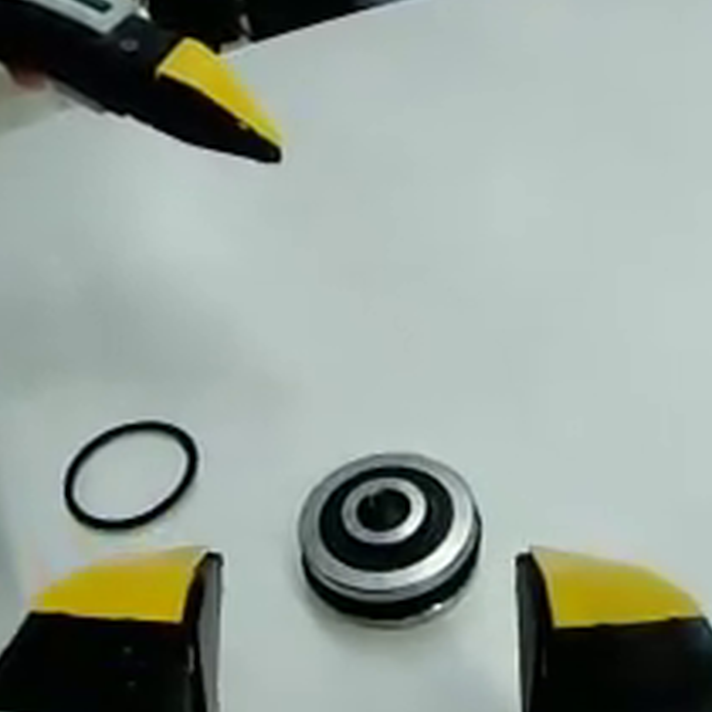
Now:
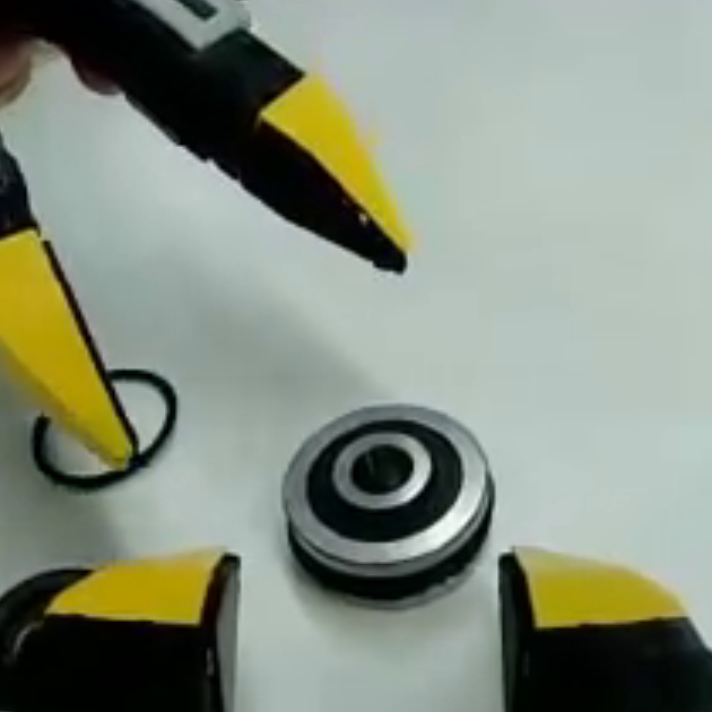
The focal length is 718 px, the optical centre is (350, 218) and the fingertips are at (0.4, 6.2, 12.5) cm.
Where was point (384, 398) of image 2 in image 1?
[383, 441]
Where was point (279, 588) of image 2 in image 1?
[295, 612]
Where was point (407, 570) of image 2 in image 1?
[408, 595]
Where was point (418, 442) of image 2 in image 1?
[414, 485]
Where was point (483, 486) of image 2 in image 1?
[471, 521]
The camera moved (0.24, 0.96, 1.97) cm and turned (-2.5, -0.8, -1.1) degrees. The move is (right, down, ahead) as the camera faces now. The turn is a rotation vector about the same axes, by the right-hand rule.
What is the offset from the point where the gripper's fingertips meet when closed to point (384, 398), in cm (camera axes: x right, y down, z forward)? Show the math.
Match in image 1: (383, 441)
Lens distortion: too large to triangulate
Depth by eye ~ 18.1 cm
Right of the camera = (x - centre x) * depth / focal length = (384 - 350) * 18.1 / 718 = 0.9 cm
Down from the camera = (y - centre y) * depth / focal length = (398 - 218) * 18.1 / 718 = 4.5 cm
From the fingertips = (right, down, depth) - fingertips = (0.9, 4.5, 18.1) - (0.4, 6.2, 12.5) = (0.5, -1.7, 5.6) cm
Between the fingers? no
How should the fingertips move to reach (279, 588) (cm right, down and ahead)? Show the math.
Match in image 1: (295, 612)
Lens distortion: noticeable, but triangulation still works here
With the camera's turn undone = (295, 612) rotated by (2.5, 0.8, 1.1) degrees = (299, 571)
Disparity in x = 299 - 279 = 20 px
Pixels from centre = 299 - 350 = -51 px
Depth = (focal length * move right - pixels from centre * move ahead) / disparity = (718 * 0.24 - (-51) * 1.97) / 20 = (172.32 - (-100.47)) / 20 = 272.79 / 20 = 13.6 cm
Right of the camera ~ -1.5 cm
Down from the camera ~ 7.8 cm
From the fingertips = (right, down, depth) - fingertips = (-1.5, 7.8, 13.6) - (0.4, 6.2, 12.5) = (-1.9, 1.6, 1.1) cm
Between the fingers? maybe
